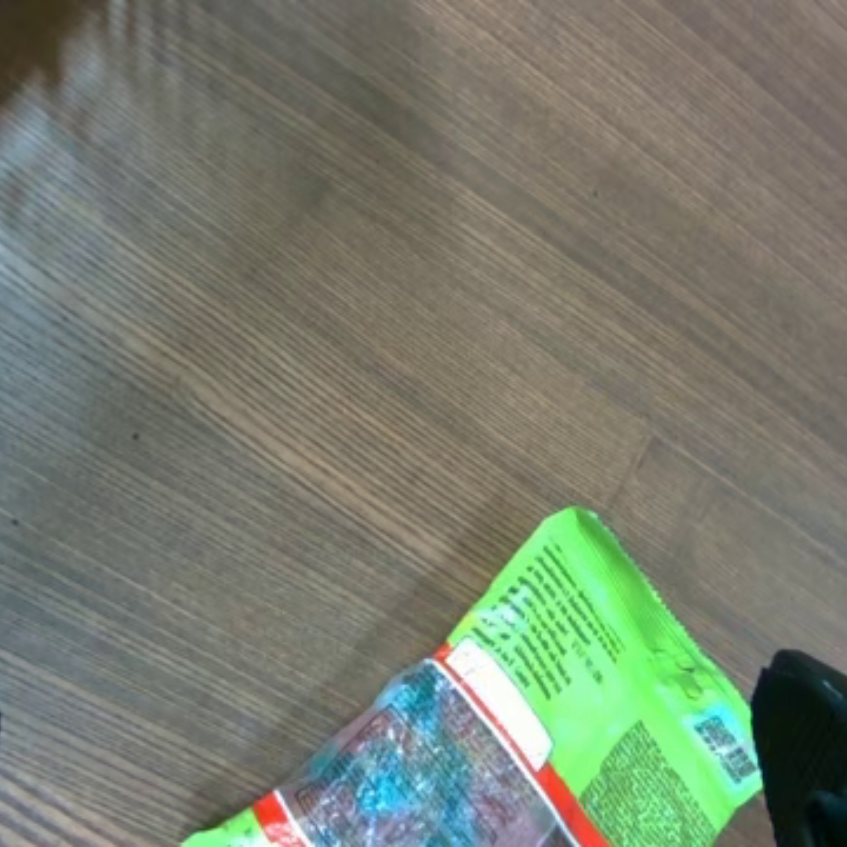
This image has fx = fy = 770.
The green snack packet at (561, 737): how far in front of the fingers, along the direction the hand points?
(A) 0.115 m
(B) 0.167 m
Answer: A
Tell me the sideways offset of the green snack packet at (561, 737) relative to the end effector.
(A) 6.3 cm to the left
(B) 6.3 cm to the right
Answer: B
